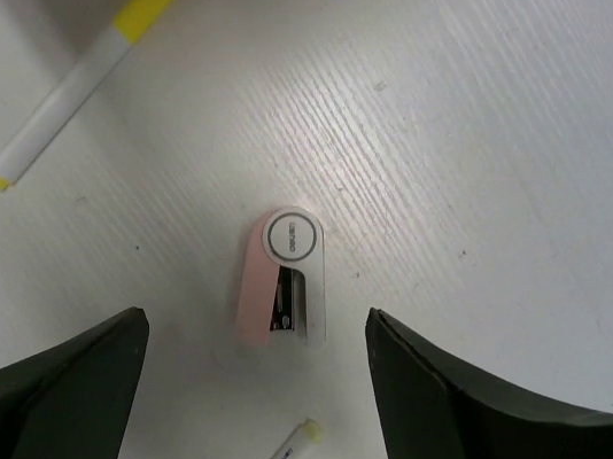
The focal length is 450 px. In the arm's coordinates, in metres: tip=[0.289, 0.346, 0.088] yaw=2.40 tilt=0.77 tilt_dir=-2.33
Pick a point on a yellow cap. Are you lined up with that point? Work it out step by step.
Yellow cap: pixel (130, 28)
Spot straight below the gripper: (258, 294)
Gap right in the image ≈ -0.059 m
Gap up in the image ≈ 0.117 m
Image right, in the arm's axes = (cos(yaw), sin(yaw)) = (cos(2.40), sin(2.40)) = (-0.737, 0.675)
Image up, in the arm's axes = (-sin(yaw), cos(yaw)) = (-0.675, -0.737)
Move = gap right · image right + gap up · image up = -0.059 · (-0.737, 0.675) + 0.117 · (-0.675, -0.737) = (-0.035, -0.126) m
Goal = tip + move = (0.289, 0.346) + (-0.035, -0.126) = (0.254, 0.220) m
Distance to move = √((-0.035)² + (-0.126)²) = 0.131 m
Lined up (within 0.02 m)? 0.131 ≥ 0.02, so no
